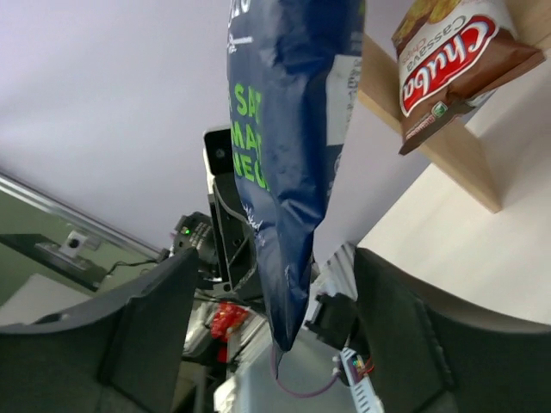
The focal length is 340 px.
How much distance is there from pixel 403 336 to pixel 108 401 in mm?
74

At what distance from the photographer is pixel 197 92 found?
2.295 ft

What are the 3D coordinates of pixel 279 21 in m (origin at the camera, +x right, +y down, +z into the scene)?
(0.000, -0.049, 0.086)

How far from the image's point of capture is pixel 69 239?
787 mm

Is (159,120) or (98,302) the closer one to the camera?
(98,302)

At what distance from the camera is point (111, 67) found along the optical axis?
0.67 meters

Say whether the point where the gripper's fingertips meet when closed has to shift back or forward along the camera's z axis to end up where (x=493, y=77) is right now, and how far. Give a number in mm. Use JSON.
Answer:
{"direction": "forward", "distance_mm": 204}

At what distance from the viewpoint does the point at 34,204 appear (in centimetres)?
75.9

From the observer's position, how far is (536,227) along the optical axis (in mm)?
486

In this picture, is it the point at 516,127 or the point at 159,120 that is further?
the point at 159,120

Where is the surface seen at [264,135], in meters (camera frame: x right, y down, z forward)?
(-0.004, -0.023, 0.103)

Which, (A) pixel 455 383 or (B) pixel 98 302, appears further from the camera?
(B) pixel 98 302

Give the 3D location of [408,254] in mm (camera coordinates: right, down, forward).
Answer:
(262, 89, 680)

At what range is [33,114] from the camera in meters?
0.69

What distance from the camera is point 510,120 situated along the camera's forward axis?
0.64m

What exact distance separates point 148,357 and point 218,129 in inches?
9.21

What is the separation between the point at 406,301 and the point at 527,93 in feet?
2.44

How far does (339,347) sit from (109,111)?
646mm

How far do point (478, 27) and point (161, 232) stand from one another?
2.425 ft

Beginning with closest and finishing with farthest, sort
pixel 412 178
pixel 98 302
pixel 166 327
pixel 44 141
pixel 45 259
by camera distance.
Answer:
1. pixel 98 302
2. pixel 166 327
3. pixel 45 259
4. pixel 44 141
5. pixel 412 178

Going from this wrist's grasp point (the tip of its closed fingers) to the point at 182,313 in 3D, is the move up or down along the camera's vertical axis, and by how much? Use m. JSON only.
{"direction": "down", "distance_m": 0.019}

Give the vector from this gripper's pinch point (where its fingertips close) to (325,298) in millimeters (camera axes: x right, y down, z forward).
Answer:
(80, 131, 422)

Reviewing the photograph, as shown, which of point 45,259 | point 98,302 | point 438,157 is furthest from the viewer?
point 45,259

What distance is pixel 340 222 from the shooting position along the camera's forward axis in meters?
0.87

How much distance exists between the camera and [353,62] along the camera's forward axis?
0.09 metres

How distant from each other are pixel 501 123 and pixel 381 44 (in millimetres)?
286

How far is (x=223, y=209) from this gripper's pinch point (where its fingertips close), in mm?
122
